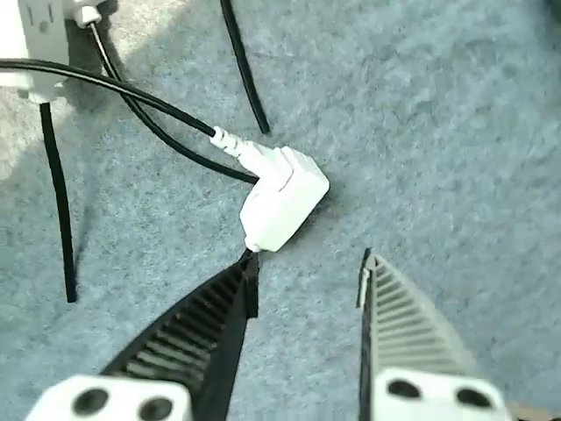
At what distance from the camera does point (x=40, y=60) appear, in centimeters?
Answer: about 14.9 cm
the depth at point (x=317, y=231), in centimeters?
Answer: about 22.4 cm
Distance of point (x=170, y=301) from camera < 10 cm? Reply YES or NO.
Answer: NO
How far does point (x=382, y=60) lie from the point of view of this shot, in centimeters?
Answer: about 19.2 cm
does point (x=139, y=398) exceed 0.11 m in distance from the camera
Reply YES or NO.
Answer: NO
